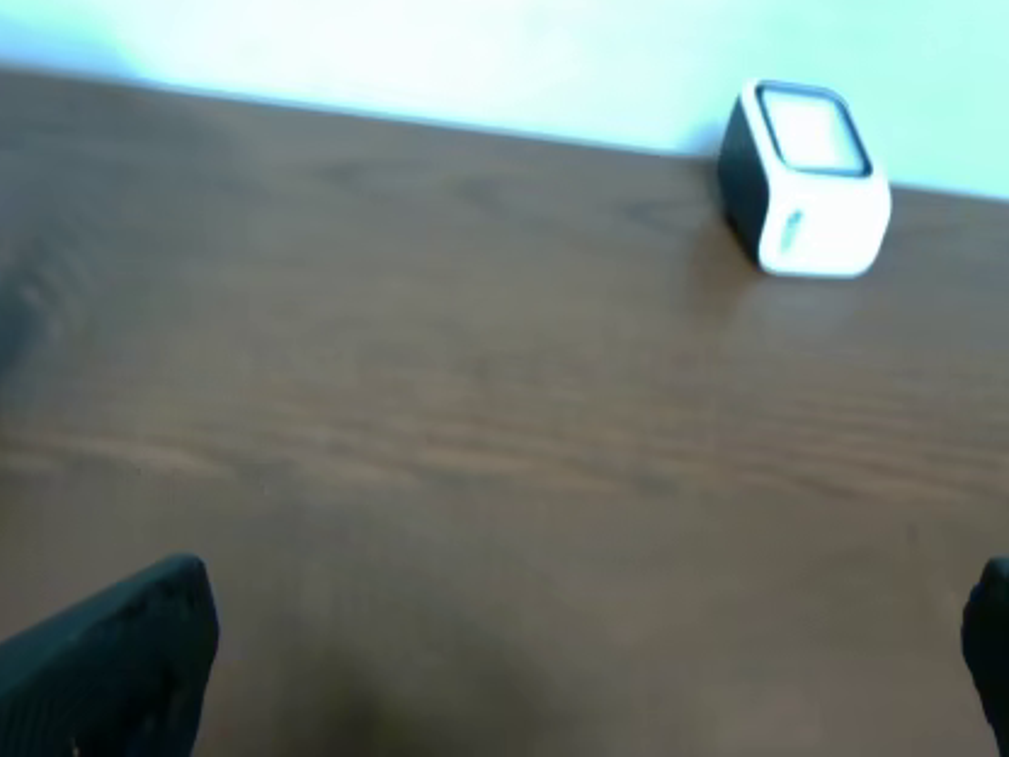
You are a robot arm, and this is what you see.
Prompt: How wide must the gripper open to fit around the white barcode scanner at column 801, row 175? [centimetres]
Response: I'd put it at 10.9 centimetres.

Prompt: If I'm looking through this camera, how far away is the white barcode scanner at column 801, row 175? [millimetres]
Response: Somewhere near 482 millimetres.

